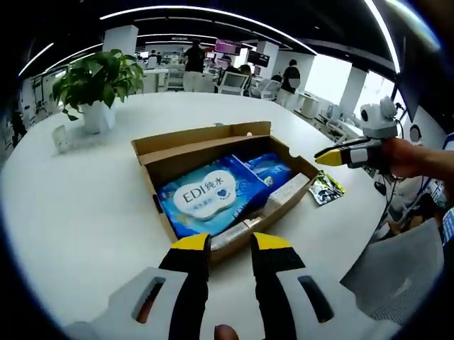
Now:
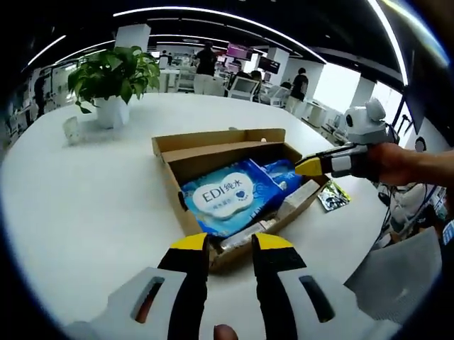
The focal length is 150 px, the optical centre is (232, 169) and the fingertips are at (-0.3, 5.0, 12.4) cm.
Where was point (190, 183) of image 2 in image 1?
[170, 184]
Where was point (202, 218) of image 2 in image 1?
[183, 219]
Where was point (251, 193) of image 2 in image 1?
[234, 191]
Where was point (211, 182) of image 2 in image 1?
[191, 181]
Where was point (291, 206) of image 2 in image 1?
[276, 203]
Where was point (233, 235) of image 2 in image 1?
[215, 236]
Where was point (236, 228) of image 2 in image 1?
[218, 229]
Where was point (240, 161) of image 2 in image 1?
[221, 158]
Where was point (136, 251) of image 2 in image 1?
[123, 254]
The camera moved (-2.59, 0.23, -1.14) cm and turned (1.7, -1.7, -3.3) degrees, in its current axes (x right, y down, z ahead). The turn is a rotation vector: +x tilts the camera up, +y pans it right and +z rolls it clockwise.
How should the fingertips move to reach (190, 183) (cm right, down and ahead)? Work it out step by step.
Match in image 1: (170, 184)
Lens distortion: too large to triangulate
Depth by eye ≈ 25.5 cm
Right of the camera ≈ -7.3 cm
Down from the camera ≈ 2.6 cm
Offset = (right, down, depth) - fingertips = (-7.3, 2.6, 25.5) - (-0.3, 5.0, 12.4) = (-7.0, -2.4, 13.1) cm
Would the fingertips close on that exact spot? no
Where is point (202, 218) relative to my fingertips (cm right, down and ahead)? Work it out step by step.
Match in image 1: (183, 219)
Lens distortion: too large to triangulate
Depth by eye ≈ 21.5 cm
Right of the camera ≈ -4.5 cm
Down from the camera ≈ 7.5 cm
Offset = (right, down, depth) - fingertips = (-4.5, 7.5, 21.5) - (-0.3, 5.0, 12.4) = (-4.2, 2.5, 9.1) cm
Would the fingertips close on that exact spot? no
